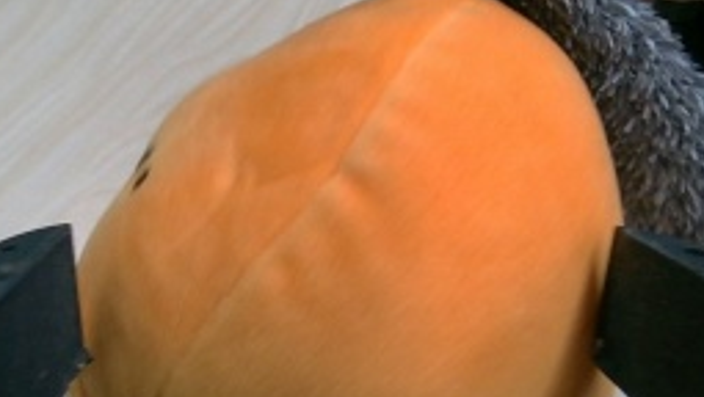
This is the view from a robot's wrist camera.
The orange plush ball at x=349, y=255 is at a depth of 8.3 cm.
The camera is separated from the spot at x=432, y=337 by 8.5 cm.
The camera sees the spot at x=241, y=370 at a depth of 8.1 cm.
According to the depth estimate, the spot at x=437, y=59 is 9.2 cm from the camera.
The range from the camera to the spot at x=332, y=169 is 10.0 cm.
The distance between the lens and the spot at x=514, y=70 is 9.6 cm.
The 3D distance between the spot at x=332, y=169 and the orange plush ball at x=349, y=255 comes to 2.1 cm.
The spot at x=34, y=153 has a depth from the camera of 23.3 cm.
